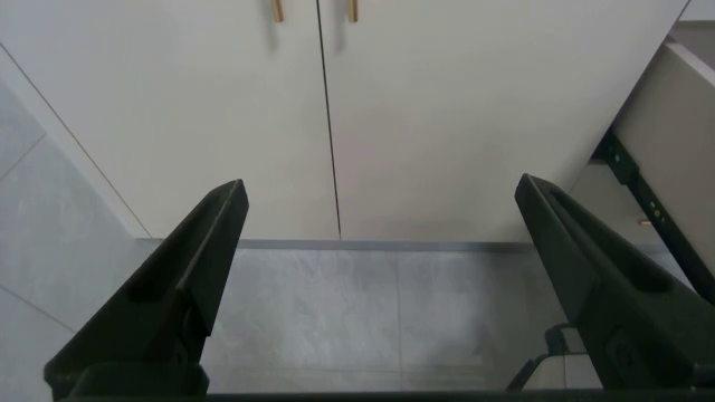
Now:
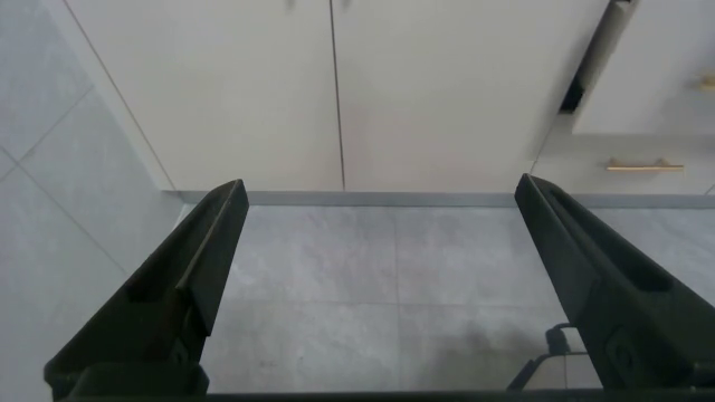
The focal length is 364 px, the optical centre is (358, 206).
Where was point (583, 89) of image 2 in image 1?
[620, 141]
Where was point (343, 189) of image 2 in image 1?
[339, 237]
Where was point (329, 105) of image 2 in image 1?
[322, 155]
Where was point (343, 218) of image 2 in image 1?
[340, 264]
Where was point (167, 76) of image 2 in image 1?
[130, 124]
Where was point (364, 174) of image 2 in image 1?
[363, 224]
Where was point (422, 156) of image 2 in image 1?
[430, 207]
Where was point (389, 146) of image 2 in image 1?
[392, 197]
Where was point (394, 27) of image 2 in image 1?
[400, 73]
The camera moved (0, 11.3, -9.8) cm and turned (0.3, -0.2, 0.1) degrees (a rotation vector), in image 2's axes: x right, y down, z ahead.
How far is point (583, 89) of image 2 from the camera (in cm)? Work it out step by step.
Match in image 1: (620, 141)
Lens distortion: small
With the camera's turn undone = (620, 141) rotated by (-0.3, 0.2, -0.1) degrees = (622, 142)
Shift in y = 142 - 89 = 53 px
Pixels from centre = 142 - 206 = -64 px
Depth = (focal length * move down - pixels from centre * move ahead) / shift = (364 * 11.3 - (-64) * (-9.8)) / 53 = (4113.2 - 627.2) / 53 = 3486 / 53 = 65.8 cm
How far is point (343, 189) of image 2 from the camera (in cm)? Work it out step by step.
Match in image 1: (339, 237)
Lens distortion: small
With the camera's turn undone = (339, 237) rotated by (-0.3, 0.2, -0.1) degrees = (340, 239)
Shift in y = 239 - 189 = 50 px
Pixels from centre = 239 - 206 = 33 px
Depth = (focal length * move down - pixels from centre * move ahead) / shift = (364 * 11.3 - 33 * (-9.8)) / 50 = (4113.2 - (-323.4)) / 50 = 4436.6 / 50 = 88.7 cm
